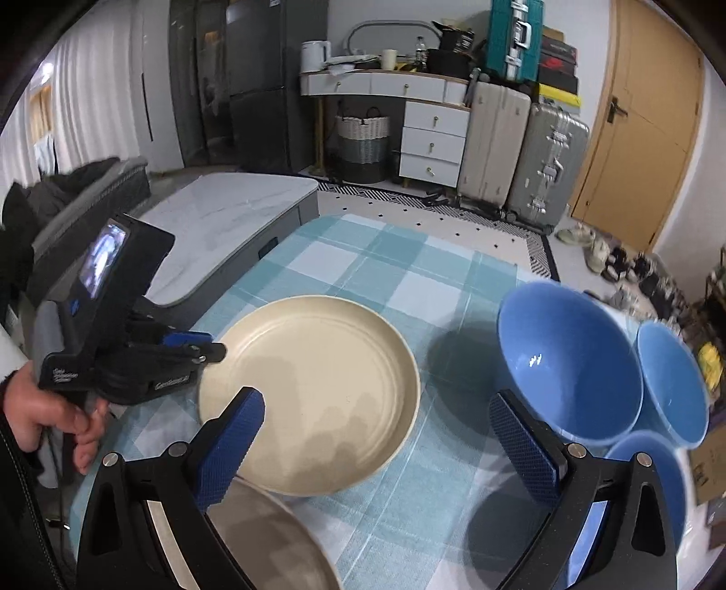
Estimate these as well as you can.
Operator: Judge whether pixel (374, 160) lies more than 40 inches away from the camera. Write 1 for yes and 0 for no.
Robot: 1
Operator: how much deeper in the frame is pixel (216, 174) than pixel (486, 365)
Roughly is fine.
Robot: Roughly 24 inches
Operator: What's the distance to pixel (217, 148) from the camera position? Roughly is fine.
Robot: Roughly 68 inches
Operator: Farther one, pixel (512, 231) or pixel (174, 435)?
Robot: Pixel (512, 231)
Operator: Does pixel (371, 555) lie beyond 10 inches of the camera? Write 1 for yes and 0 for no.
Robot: 0
